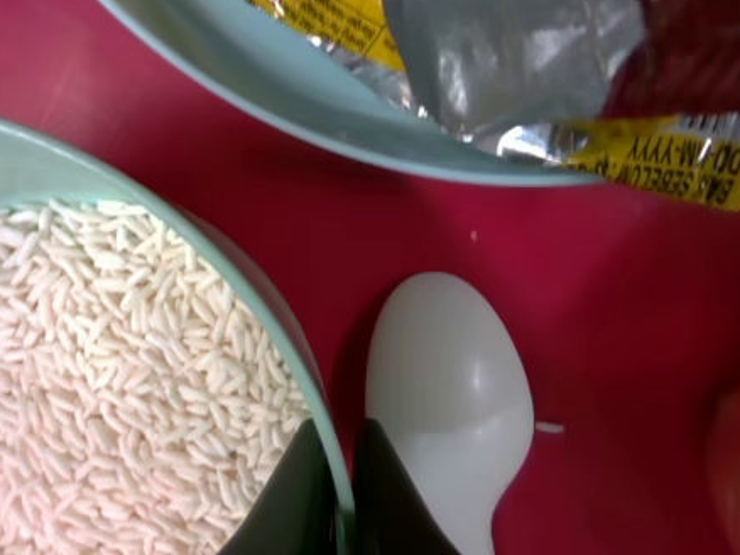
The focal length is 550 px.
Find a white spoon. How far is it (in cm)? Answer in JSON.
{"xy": [450, 404], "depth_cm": 10.6}
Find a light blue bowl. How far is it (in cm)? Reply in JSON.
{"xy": [235, 49], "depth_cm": 9.5}
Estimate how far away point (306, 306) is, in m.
0.111
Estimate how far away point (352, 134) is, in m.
0.092
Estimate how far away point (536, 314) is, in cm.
11.3
